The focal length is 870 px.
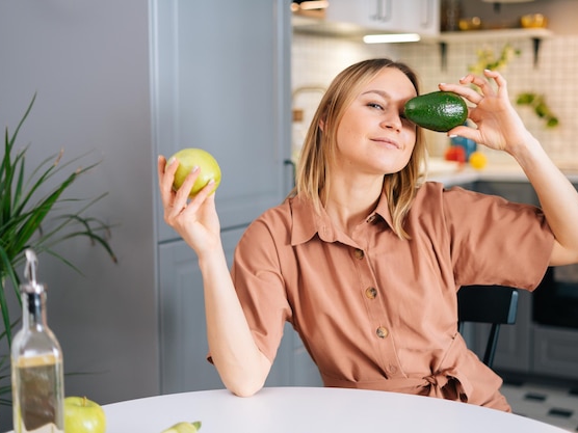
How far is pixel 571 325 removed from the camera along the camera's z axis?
3949mm

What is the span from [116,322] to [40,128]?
596 mm

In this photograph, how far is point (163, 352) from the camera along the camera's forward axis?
2471 mm

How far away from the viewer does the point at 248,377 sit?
1489 millimetres

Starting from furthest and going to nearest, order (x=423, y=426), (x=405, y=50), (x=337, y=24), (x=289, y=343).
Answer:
1. (x=405, y=50)
2. (x=337, y=24)
3. (x=289, y=343)
4. (x=423, y=426)

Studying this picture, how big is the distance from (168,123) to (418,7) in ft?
8.03

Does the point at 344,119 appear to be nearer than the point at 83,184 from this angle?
Yes

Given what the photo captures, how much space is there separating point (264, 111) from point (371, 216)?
112 centimetres

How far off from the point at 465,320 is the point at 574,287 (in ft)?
6.82

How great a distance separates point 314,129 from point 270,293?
16.0 inches

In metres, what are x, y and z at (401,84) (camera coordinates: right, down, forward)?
(0.23, -0.27, 1.80)

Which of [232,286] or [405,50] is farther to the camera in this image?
[405,50]

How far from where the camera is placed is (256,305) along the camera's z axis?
5.46 feet

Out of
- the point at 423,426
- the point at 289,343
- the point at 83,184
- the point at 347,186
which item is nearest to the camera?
the point at 423,426

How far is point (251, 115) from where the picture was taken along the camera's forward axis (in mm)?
2768

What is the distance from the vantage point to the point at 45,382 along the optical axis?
0.91 metres

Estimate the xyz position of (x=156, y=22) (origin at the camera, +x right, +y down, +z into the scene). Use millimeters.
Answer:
(-355, -521, 2344)

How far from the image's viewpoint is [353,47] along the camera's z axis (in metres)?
4.56

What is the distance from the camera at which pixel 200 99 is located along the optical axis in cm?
254

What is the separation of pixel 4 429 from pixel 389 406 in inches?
65.3

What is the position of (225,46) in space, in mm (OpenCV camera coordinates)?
(-192, -513, 2628)

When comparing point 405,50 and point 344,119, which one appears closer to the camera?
point 344,119

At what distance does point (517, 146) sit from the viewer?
1666 millimetres
